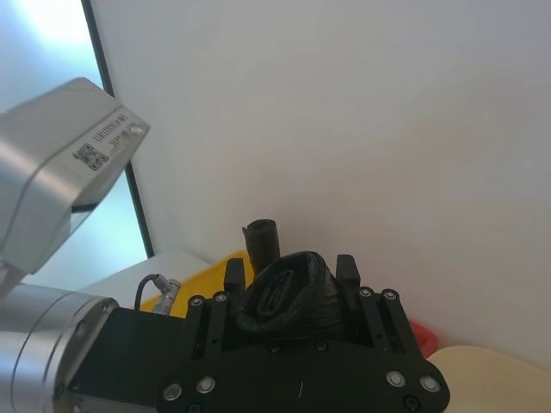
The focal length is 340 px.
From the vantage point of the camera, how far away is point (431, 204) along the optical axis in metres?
0.346

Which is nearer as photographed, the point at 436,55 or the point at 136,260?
the point at 436,55

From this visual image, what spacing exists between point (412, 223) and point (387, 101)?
0.132 metres

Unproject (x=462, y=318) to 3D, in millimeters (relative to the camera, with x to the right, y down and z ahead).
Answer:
(201, 122, 363)

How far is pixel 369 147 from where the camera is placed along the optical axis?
0.376 m

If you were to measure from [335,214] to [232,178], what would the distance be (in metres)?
0.216

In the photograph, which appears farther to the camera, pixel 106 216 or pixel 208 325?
pixel 106 216

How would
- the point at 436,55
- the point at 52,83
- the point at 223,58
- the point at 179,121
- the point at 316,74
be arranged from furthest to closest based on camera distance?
1. the point at 52,83
2. the point at 179,121
3. the point at 223,58
4. the point at 316,74
5. the point at 436,55

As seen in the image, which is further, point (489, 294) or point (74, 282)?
point (74, 282)

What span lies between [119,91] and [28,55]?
7.84 inches

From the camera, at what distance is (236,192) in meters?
0.588

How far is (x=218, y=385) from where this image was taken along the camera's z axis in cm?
10.5

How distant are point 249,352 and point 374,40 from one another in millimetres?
323

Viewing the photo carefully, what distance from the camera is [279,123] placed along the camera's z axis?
1.516ft

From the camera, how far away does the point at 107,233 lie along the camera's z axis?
0.931 m

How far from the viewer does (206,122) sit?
584 mm

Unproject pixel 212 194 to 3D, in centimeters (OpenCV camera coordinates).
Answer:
(-12.4, -2.4, 64.7)

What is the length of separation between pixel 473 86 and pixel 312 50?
18.0 centimetres

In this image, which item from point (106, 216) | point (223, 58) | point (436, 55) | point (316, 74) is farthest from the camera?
point (106, 216)

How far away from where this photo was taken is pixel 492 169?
0.295m

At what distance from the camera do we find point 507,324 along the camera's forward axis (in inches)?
13.01

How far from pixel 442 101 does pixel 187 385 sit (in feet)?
1.015

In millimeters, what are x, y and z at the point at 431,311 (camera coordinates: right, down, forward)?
(179, 121, 388)
